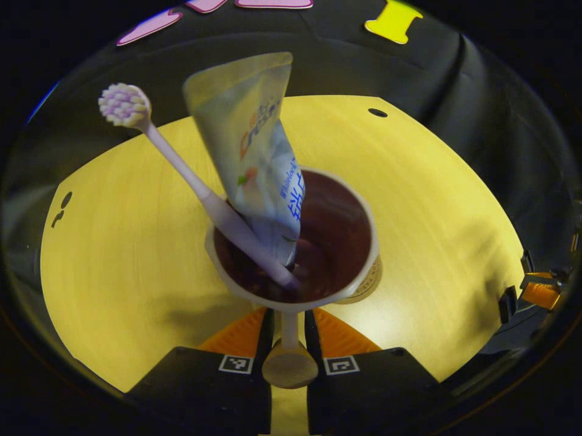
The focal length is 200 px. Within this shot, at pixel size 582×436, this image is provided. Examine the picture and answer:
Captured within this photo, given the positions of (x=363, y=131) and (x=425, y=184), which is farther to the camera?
(x=363, y=131)

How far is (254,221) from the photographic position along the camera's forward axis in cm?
7.2

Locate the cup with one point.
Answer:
(337,234)

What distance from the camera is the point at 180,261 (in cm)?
18.9

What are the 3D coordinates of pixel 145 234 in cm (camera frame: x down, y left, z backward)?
(2.2, 18.9, -20.1)

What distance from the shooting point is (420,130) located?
37.8 centimetres

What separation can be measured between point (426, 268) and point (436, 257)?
30 mm

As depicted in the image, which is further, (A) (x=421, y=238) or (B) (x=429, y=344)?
(A) (x=421, y=238)

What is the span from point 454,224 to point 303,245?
268 millimetres

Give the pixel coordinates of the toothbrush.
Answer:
(189, 176)

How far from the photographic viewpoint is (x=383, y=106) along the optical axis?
42.8 cm

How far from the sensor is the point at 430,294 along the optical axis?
0.179 m

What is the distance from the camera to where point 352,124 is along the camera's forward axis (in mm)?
345

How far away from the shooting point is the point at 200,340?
0.146 metres

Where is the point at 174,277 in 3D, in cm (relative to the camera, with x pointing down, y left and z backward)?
(7.4, 12.9, -17.8)

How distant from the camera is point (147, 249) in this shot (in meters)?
0.191

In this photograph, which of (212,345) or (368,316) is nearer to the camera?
(212,345)

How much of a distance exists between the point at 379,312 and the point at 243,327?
0.490 feet

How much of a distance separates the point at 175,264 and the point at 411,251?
286 mm
